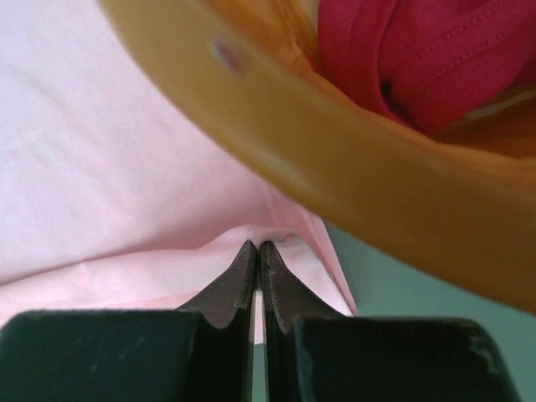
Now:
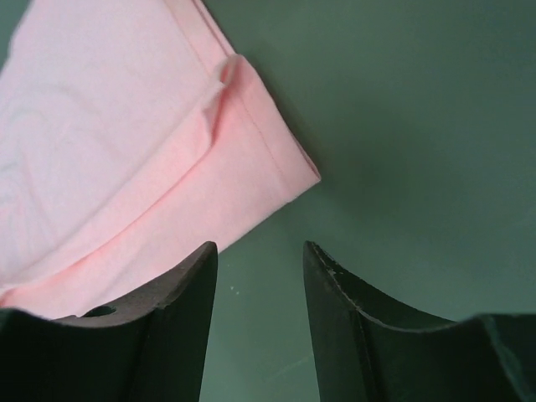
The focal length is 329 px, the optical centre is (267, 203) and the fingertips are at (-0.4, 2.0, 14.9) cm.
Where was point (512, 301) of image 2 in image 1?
out of view
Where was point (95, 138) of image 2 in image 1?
[86, 170]
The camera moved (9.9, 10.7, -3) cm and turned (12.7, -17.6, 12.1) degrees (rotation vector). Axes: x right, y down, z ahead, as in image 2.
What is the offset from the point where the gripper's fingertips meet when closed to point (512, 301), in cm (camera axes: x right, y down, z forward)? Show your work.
Same point in image 1: out of view, so can't triangulate
Estimated depth: about 14.1 cm
Right of the camera = (x - centre x) * depth / focal length = (512 - 267) * 14.1 / 329 = 10.5 cm
Down from the camera = (y - centre y) * depth / focal length = (301 - 203) * 14.1 / 329 = 4.2 cm
From the fingertips = (right, down, depth) - fingertips = (10.5, 4.2, 14.1) - (-0.4, 2.0, 14.9) = (10.9, 2.2, -0.8) cm
Between the fingers? no
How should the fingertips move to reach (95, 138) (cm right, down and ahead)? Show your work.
Same point in image 1: (86, 170)
Lens distortion: small
With the camera's turn undone = (86, 170) rotated by (-12.7, 17.6, -12.1) degrees = (205, 268)
Shift in y = 268 - 138 = 130 px
Pixels from centre = 268 - 203 = 65 px
Depth = (focal length * move down - pixels from centre * move ahead) / shift = (329 * 10.7 - 65 * (-3)) / 130 = (3520.3 - (-195)) / 130 = 3715.3 / 130 = 28.6 cm
Right of the camera: about -15.1 cm
Down from the camera: about -5.7 cm
From the fingertips = (right, down, depth) - fingertips = (-15.1, -5.7, 28.6) - (-0.4, 2.0, 14.9) = (-14.7, -7.7, 13.7) cm
Between the fingers? no
